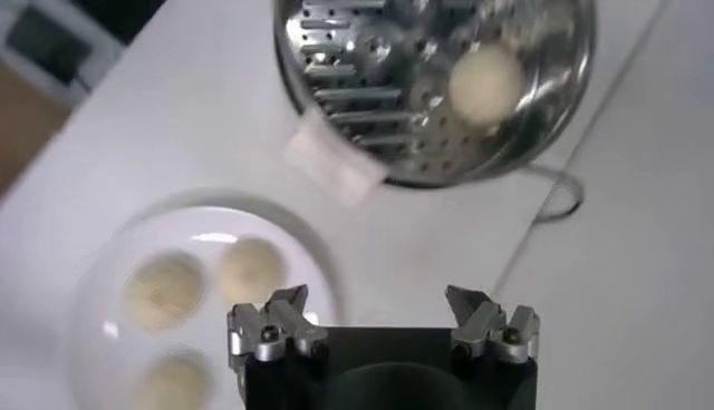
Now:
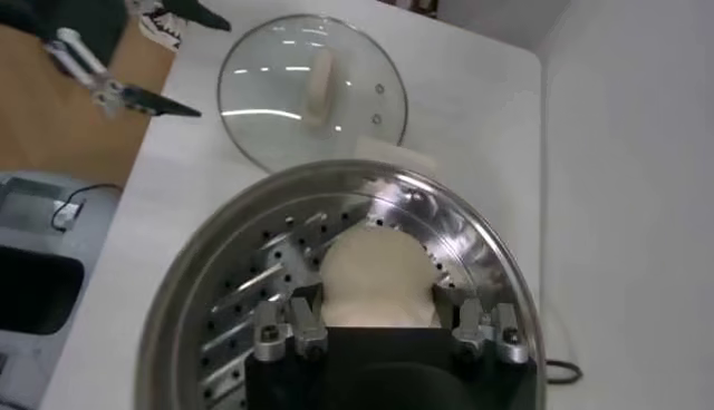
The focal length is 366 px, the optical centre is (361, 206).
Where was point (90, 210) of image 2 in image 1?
out of view
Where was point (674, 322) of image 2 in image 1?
out of view
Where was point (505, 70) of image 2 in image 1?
out of view
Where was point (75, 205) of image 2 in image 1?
out of view
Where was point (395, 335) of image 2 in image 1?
on the gripper
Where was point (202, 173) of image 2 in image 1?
out of view
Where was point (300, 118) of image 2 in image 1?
out of view
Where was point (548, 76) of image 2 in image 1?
out of view
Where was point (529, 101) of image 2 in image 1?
out of view
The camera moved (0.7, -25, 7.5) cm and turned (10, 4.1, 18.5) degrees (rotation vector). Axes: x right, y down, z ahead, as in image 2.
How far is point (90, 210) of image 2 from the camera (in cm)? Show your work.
Same point in image 1: out of view, so can't triangulate
Estimated depth ≈ 90.5 cm
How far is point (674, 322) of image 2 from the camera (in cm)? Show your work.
Same point in image 1: out of view, so can't triangulate
Estimated depth ≈ 35.8 cm
